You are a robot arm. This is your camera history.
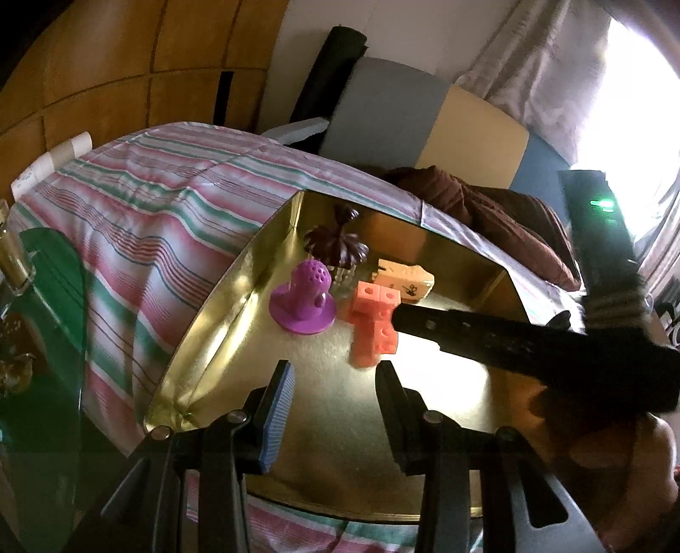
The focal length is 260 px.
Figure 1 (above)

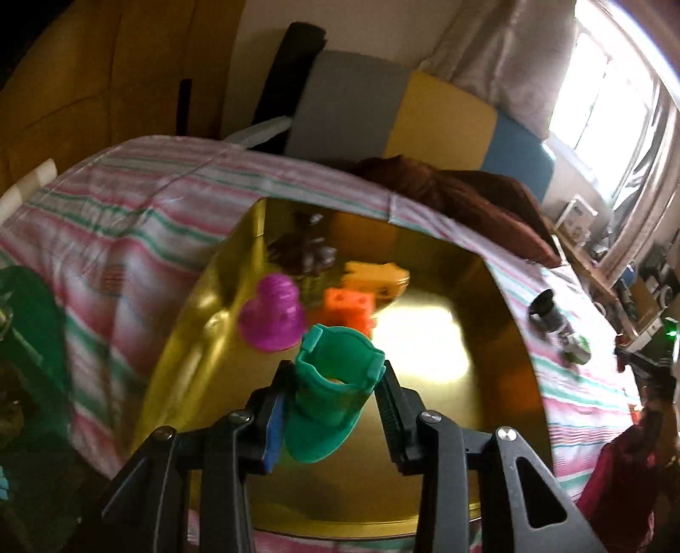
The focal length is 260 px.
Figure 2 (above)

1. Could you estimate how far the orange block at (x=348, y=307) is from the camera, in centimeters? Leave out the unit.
21.3
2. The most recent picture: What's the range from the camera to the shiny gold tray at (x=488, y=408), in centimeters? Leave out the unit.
20.2
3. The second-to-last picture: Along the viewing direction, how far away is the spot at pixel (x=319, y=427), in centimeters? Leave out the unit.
16.1
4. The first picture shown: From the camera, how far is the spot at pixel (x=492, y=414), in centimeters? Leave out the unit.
19.8
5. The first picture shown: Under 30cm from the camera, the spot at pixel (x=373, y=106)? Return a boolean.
false
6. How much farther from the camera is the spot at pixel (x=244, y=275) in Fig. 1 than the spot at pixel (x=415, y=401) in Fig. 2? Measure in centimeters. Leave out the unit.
10.5
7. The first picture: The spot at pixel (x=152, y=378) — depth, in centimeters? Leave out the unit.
14.3
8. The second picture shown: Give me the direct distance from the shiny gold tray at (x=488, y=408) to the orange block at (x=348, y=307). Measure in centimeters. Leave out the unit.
16.7
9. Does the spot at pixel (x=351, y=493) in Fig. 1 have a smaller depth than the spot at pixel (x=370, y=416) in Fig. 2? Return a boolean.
true
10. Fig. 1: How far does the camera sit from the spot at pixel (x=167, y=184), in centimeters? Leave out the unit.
30.6
